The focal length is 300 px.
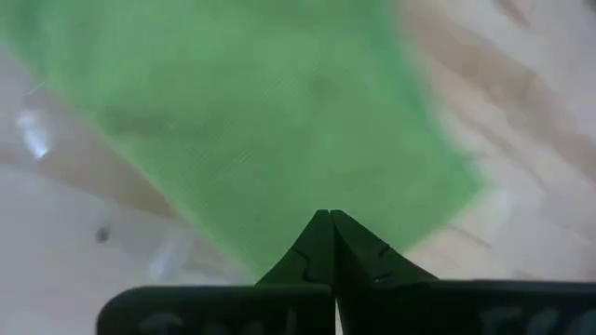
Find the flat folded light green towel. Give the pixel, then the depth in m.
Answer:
[270,102], 0.132 m

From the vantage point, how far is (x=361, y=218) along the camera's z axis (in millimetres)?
160

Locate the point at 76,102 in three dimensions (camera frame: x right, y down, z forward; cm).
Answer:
(-8.1, -2.4, 10.8)

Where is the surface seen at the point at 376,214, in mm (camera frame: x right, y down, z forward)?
(41, 24, 162)

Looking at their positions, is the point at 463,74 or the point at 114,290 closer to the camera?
the point at 114,290

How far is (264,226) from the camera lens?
142mm

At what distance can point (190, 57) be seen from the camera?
4.63 inches

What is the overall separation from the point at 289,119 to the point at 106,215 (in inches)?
3.32

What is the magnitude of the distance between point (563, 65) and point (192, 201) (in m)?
0.23

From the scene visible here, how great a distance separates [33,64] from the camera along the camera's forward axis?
0.334 feet

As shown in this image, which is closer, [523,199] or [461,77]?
[461,77]

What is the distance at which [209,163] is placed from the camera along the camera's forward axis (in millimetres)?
128

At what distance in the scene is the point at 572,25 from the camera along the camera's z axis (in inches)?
7.24

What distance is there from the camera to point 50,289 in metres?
0.12

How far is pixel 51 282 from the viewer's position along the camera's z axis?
117 millimetres

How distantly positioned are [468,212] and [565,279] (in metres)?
0.13

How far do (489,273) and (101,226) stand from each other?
23.0 centimetres

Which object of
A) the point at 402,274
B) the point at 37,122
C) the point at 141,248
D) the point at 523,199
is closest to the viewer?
the point at 402,274
